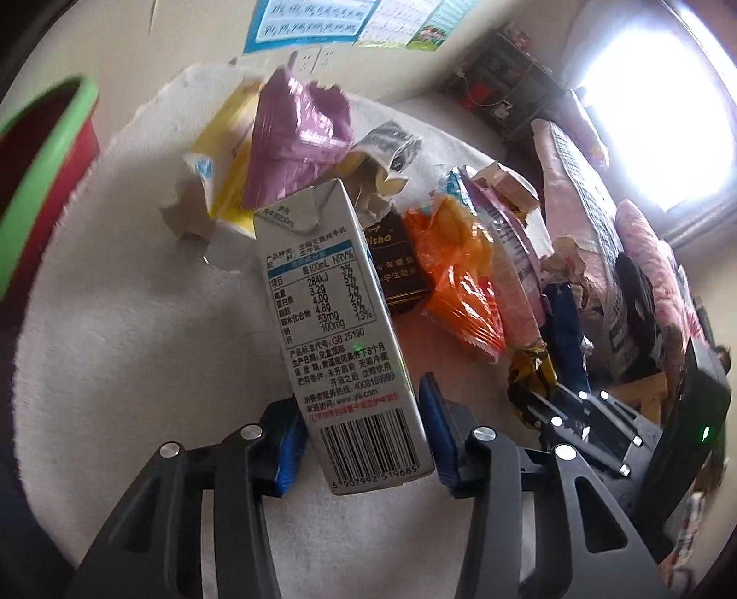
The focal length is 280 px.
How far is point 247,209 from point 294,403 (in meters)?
0.098

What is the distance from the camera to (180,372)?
116 millimetres

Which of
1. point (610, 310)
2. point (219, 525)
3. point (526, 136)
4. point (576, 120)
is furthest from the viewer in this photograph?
point (526, 136)

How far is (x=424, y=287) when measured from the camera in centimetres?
17.3

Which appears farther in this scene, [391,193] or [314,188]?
[391,193]

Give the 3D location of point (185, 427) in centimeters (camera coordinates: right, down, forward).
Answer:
(-8.9, 5.7, 10.8)

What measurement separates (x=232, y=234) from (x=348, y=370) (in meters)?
0.095

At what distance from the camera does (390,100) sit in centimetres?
111.9

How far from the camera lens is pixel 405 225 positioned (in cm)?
18.2

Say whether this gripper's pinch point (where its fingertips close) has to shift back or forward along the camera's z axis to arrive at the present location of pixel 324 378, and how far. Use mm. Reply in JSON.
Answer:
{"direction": "back", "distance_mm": 42}

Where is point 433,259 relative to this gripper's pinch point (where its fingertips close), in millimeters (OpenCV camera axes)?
(38, -65, 28)

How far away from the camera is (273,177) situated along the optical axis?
0.125 m

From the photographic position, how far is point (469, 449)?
0.236 feet

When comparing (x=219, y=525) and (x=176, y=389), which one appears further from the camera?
(x=176, y=389)

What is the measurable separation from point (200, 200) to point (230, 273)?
0.156ft

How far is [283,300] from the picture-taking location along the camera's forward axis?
3.68 inches

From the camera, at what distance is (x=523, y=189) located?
257 mm

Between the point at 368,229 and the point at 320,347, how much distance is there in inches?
4.25

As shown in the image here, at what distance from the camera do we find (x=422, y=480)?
0.502 ft

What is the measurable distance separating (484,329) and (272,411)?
0.338 feet

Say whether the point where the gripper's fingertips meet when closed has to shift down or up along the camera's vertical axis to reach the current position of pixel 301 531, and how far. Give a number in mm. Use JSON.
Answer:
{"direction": "down", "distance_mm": 82}

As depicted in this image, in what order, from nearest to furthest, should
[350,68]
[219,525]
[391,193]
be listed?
1. [219,525]
2. [391,193]
3. [350,68]

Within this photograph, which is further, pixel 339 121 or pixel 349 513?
pixel 339 121

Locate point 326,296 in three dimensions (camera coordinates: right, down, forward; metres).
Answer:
(-0.014, -0.005, 0.091)

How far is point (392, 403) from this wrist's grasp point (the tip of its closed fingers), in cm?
4.7

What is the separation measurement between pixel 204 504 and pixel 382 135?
10.02 inches

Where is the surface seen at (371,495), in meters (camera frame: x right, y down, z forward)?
(0.001, 0.105, 0.137)
